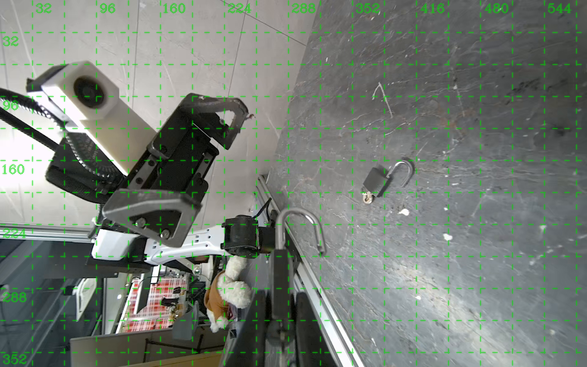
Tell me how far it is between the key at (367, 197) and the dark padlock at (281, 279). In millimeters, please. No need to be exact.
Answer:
259 millimetres.
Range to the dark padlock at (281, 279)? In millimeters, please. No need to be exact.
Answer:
87 millimetres.
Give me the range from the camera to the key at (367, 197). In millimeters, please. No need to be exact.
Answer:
310 millimetres.
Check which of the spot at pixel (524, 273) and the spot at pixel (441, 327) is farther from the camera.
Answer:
The spot at pixel (441, 327).
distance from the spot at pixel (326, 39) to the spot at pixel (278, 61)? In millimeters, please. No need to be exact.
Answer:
211 millimetres.
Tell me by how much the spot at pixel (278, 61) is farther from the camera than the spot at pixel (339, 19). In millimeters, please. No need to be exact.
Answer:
209 millimetres.
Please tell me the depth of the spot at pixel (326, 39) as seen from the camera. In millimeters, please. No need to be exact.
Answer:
495 millimetres.
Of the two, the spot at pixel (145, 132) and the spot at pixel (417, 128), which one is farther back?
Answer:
The spot at pixel (417, 128).
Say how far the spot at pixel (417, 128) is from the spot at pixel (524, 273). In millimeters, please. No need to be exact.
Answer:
164 millimetres.
